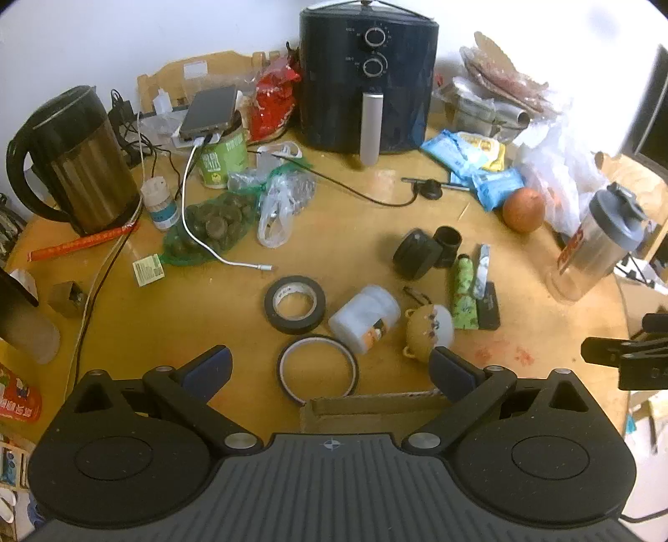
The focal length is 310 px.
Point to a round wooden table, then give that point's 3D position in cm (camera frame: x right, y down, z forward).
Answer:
(359, 234), at (3.2, -6.1, 39.6)

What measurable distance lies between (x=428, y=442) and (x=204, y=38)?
2.359 feet

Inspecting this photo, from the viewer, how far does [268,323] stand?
0.319 meters

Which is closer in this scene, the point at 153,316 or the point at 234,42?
the point at 153,316

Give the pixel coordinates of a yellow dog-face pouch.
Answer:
(430, 332)

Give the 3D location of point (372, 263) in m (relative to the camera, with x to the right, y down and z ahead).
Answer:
(0.046, -0.022, 0.373)

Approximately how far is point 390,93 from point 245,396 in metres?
0.437

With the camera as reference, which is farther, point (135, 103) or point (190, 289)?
point (135, 103)

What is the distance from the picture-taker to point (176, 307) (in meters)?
0.309

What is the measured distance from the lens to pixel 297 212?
15.50 inches

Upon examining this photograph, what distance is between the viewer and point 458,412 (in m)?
0.070

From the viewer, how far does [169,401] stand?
7.2cm

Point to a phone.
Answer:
[211, 111]

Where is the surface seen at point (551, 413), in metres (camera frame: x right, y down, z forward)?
(0.057, 0.035, 0.061)

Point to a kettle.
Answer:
(71, 163)

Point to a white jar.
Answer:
[365, 317]

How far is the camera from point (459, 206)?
0.430 m

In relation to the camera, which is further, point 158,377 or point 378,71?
point 378,71

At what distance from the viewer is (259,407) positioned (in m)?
0.265

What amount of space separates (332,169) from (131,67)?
1.783 feet

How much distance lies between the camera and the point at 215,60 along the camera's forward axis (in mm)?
466

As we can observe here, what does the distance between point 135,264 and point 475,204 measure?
0.480 m

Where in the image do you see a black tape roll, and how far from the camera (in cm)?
[295, 304], 32.9 cm
